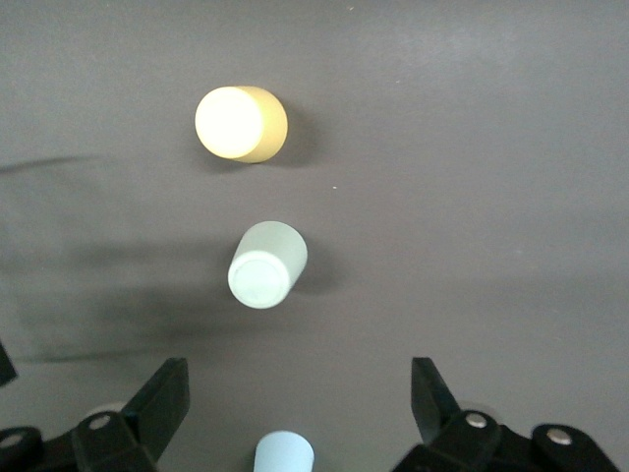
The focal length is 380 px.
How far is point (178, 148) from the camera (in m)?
0.397
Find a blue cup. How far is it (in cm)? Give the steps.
Pixel: (285, 454)
Edge pixels: (256, 451), (313, 451)
Size in the image = 313 - 256 = 57 px
Actual size ≈ 7.2 cm
Depth = focal length · actual size / size in the image = 380 · 7.2 / 57 = 48.0 cm
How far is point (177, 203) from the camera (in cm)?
41.2
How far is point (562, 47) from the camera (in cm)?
36.6
